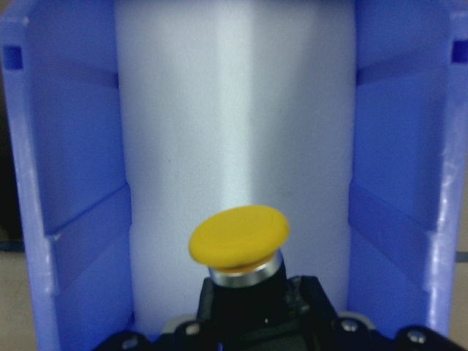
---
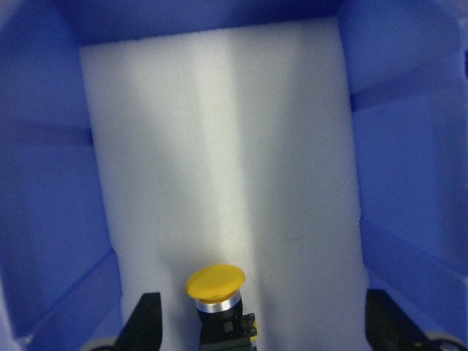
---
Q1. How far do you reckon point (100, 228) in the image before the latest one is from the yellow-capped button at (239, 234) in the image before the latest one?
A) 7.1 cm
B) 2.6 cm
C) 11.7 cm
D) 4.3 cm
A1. C

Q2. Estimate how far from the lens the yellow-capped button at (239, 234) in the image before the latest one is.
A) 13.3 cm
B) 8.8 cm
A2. A

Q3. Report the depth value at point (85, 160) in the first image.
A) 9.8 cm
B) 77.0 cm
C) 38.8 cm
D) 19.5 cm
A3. D

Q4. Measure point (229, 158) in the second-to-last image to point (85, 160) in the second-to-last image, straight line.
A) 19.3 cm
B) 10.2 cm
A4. B

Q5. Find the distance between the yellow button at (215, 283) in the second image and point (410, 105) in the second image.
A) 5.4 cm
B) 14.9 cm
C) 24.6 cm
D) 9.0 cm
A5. B

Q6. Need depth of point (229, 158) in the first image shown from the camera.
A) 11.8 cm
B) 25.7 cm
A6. B

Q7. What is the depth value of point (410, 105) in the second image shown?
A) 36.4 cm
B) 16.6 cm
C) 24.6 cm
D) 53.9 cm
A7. B

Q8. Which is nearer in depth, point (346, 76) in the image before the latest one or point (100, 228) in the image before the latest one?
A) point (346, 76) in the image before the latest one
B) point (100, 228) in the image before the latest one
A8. B

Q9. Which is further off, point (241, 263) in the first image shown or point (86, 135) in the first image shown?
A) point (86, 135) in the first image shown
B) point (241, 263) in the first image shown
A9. A

